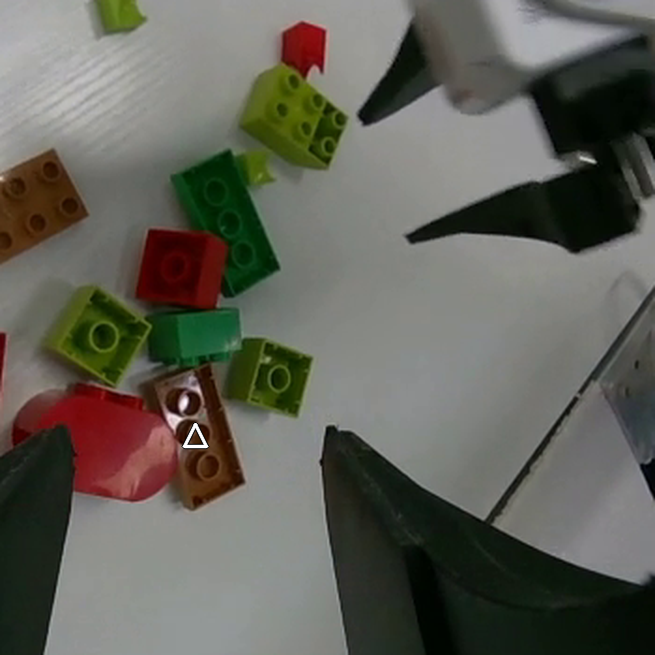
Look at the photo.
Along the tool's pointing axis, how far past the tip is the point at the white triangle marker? That'd be 11.3 centimetres.
